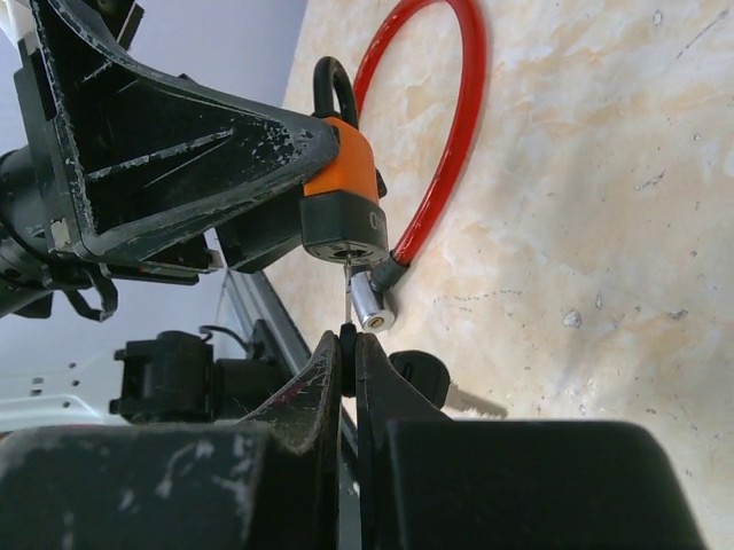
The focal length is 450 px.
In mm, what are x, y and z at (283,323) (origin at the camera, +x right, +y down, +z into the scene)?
(-94, 51, 508)

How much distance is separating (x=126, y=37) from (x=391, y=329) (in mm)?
231

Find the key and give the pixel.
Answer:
(348, 296)

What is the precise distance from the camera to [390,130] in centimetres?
35.4

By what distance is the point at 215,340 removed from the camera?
0.763 metres

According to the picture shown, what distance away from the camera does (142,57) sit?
1.881ft

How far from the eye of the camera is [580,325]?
0.198m

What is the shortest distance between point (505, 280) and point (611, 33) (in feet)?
0.403

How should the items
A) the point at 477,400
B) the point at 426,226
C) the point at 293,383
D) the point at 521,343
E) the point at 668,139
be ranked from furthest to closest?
the point at 426,226 → the point at 477,400 → the point at 521,343 → the point at 668,139 → the point at 293,383

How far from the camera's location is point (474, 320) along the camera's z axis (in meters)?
0.254

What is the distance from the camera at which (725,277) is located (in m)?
0.153

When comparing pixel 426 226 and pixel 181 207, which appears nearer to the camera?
pixel 181 207

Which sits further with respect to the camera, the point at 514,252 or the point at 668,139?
the point at 514,252

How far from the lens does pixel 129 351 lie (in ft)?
1.321

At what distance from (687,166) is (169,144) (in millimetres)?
187

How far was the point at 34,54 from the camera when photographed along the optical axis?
0.157m

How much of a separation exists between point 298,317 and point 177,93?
0.342 m

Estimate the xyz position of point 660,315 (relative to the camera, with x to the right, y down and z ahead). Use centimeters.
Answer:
(11.2, 1.4, 17.0)
